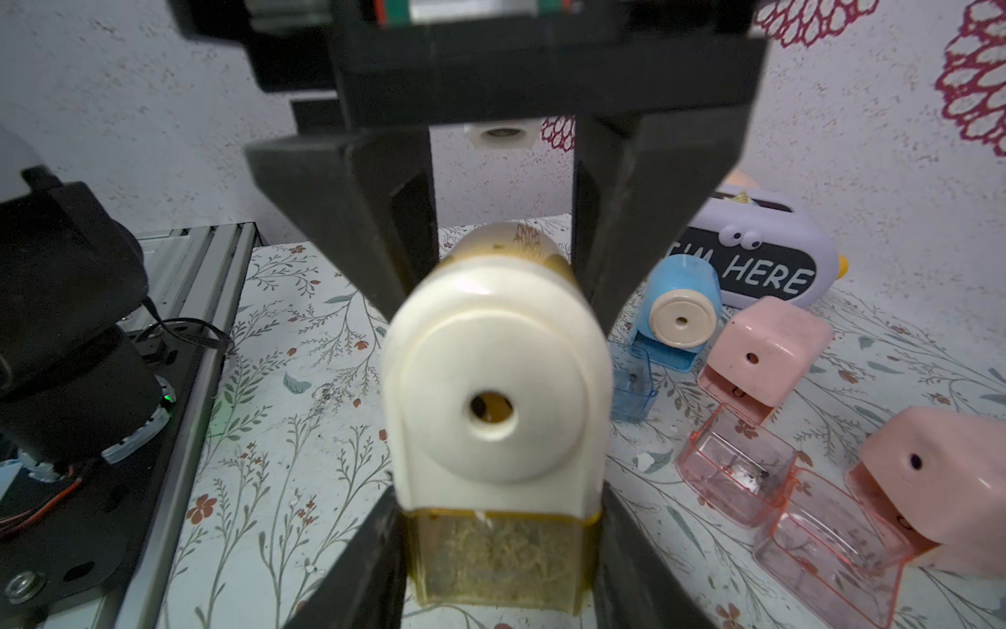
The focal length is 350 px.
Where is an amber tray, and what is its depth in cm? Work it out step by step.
Pixel: (489, 566)
Endpoints: (410, 560), (594, 563)
Size in pixels = sqrt((594 - 410)^2 + (563 - 560)^2) = 184 px
Actual size: about 4.4 cm
Distance = focal length * actual size / size in pixels = 350 * 4.4 / 184 = 8.4 cm
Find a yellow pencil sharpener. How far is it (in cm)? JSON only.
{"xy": [492, 391], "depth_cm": 6.4}
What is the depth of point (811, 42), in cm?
49.0
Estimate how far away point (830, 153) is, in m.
0.491
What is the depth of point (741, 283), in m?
0.389
